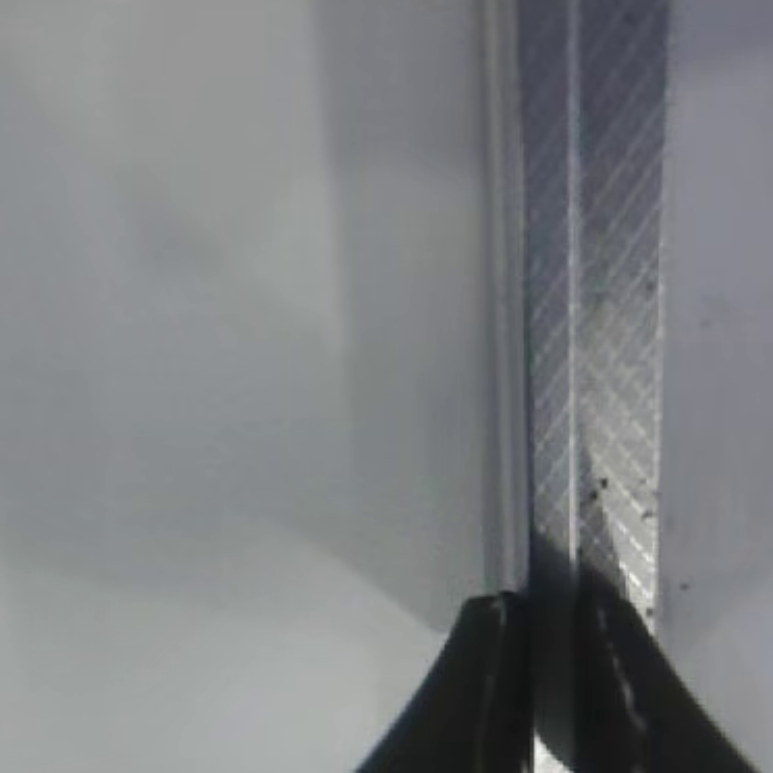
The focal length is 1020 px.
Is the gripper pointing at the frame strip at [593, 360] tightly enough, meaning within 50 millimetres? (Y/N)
Y.

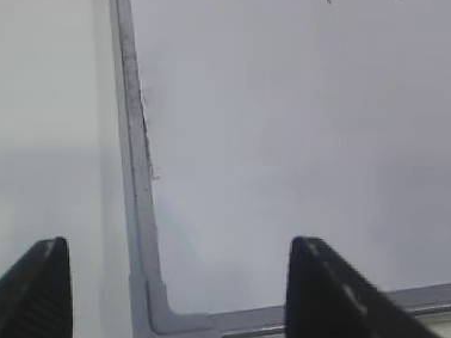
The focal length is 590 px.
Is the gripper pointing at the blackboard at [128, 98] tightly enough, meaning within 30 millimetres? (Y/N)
N.

